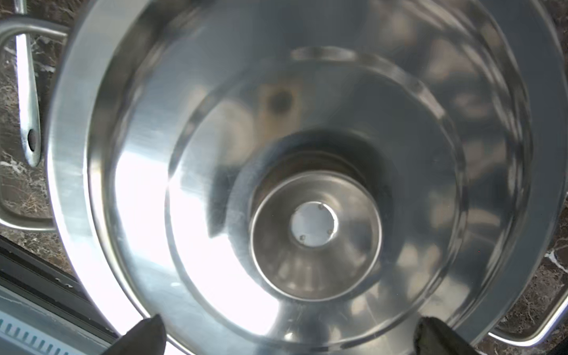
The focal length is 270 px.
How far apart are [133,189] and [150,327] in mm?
68

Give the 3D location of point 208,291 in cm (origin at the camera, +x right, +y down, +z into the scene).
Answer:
(-4.1, 5.7, 14.5)

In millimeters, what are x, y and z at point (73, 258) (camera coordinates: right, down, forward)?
(-112, 40, 143)

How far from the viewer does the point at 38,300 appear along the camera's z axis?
0.344 m

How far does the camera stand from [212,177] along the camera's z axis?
129 millimetres

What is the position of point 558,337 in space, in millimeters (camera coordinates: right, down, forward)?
(402, 218, 386)

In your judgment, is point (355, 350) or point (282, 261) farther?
point (355, 350)

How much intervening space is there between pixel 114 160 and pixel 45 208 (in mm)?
269

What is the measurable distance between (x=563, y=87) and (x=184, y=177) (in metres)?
0.185

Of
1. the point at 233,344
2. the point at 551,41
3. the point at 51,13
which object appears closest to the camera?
the point at 551,41

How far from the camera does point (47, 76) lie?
0.274 meters

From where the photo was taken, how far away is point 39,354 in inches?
14.33

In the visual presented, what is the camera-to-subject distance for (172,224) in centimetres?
13.6

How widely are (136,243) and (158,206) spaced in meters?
0.024

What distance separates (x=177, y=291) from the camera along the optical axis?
146 mm

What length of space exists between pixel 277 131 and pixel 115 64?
7.7cm

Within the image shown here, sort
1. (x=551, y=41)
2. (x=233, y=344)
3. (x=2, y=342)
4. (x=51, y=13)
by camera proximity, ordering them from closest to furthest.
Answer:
(x=551, y=41) → (x=233, y=344) → (x=51, y=13) → (x=2, y=342)

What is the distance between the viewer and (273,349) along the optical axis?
15.6cm

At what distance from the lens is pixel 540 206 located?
141 mm

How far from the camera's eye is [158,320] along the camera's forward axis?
9.4cm

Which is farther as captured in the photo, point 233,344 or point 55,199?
point 233,344

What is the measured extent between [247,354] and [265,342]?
15 millimetres

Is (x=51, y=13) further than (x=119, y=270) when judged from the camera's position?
Yes
